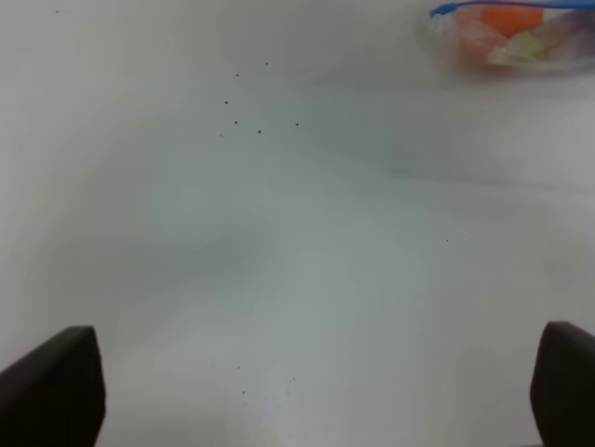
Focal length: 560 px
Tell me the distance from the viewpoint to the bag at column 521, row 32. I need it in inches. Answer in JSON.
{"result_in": 14.5}

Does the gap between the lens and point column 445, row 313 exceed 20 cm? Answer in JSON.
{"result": true}

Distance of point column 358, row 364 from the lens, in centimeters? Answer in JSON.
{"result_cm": 34.2}

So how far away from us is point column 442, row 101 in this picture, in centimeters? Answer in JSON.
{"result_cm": 38.0}

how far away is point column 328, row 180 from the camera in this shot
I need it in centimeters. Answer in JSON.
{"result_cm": 37.2}

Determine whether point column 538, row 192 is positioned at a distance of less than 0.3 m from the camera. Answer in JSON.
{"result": false}

